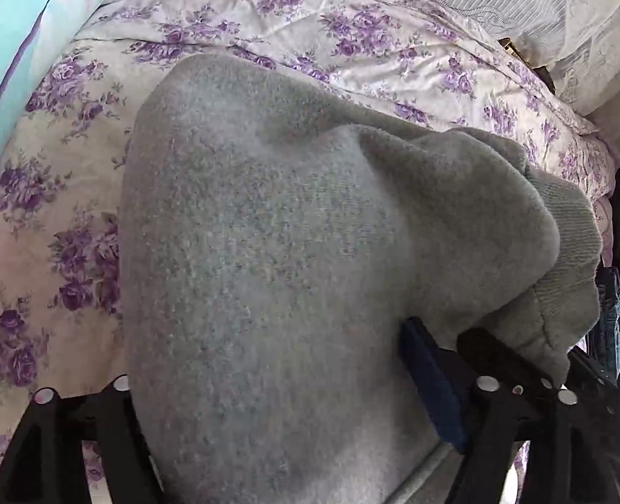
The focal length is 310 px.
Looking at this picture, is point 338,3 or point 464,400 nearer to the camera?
point 464,400

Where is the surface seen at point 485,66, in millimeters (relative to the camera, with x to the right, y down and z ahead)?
(202, -209, 256)

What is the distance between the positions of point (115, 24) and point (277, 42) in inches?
6.22

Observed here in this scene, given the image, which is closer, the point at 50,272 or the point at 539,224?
the point at 539,224

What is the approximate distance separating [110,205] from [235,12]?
8.20 inches

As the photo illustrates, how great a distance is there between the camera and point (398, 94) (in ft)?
0.817

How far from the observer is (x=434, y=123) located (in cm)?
26.4

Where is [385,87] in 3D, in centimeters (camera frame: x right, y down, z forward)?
(7.0, -15.0, 24.5)

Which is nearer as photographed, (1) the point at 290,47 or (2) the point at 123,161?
(2) the point at 123,161

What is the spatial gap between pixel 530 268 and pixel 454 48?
10.88 inches

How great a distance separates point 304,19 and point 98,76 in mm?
186

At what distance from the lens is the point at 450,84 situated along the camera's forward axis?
252mm

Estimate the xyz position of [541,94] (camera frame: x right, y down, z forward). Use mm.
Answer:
(333, -222, 298)

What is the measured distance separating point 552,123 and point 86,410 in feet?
1.870

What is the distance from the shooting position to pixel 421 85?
0.248 m

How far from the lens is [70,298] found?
0.121 meters

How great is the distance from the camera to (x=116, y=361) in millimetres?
121

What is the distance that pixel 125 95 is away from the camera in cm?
17.0

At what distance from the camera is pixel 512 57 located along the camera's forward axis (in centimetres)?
26.2

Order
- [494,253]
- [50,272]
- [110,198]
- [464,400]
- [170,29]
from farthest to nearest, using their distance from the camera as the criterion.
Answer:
[170,29] > [110,198] > [50,272] > [494,253] > [464,400]

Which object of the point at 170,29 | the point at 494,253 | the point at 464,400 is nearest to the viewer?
the point at 464,400

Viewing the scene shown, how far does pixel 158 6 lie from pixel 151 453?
334 mm

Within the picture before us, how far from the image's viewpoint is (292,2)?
0.212 metres
